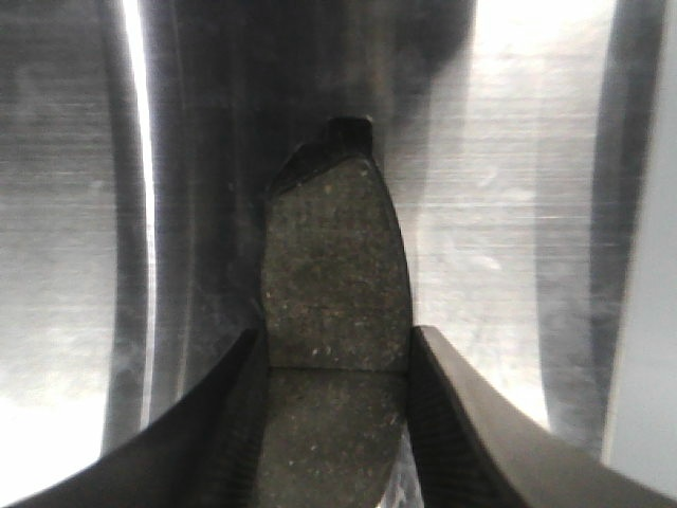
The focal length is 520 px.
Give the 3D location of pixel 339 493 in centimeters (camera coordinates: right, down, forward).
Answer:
(0.0, 5.7, 11.7)

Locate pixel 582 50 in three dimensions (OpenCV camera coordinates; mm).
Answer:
(57, -44, 122)

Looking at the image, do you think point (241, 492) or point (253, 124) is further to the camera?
point (253, 124)

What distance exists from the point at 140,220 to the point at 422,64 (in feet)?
0.259

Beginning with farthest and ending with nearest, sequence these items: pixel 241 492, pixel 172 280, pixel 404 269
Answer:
1. pixel 172 280
2. pixel 404 269
3. pixel 241 492

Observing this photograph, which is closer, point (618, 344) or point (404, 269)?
point (404, 269)

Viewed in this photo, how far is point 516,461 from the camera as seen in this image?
0.065m

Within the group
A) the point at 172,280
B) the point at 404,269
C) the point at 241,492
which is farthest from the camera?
the point at 172,280

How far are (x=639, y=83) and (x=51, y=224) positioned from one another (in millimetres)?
148

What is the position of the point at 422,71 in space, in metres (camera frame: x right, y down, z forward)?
(0.020, -0.039, 0.123)

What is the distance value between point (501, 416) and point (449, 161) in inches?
2.63

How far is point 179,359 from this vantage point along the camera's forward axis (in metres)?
0.140

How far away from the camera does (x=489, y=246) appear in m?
0.132

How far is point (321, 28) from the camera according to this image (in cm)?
12.1

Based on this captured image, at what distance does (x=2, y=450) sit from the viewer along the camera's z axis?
0.481 ft

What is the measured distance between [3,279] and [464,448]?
122mm

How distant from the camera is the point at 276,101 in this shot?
0.125 m

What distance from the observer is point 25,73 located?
0.408 feet

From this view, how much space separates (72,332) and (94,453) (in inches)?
1.43

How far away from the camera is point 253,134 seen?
12.7 cm

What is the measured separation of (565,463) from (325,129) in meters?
0.087

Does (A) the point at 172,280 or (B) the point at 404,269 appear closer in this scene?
(B) the point at 404,269

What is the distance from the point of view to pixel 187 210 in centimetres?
13.1
